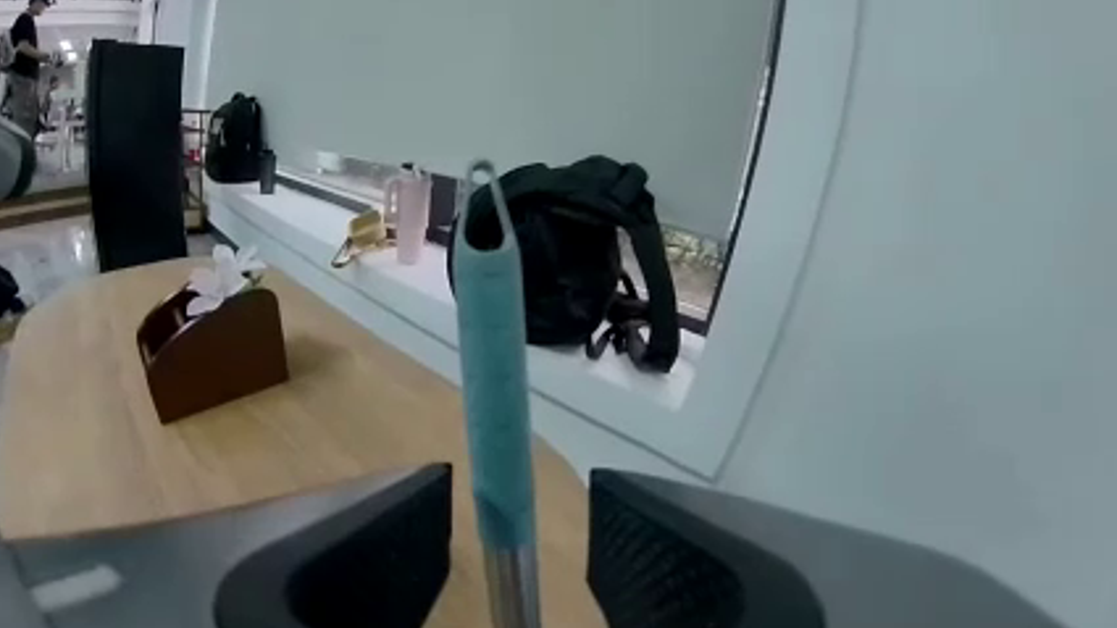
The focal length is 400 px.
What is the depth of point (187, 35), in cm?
209.2
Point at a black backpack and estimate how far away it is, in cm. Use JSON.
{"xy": [237, 124], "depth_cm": 177.1}
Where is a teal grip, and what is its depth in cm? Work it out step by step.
Location: (490, 274)
Endpoints: (462, 356), (525, 353)
Size in pixels = √((525 − 462)² + (356 − 353)²) = 63 px
Physical size ≈ 1.5 cm
Distance = focal length × physical size / size in pixels = 400 × 1.5 / 63 = 9.5 cm
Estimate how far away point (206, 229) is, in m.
2.17
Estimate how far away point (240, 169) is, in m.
1.84
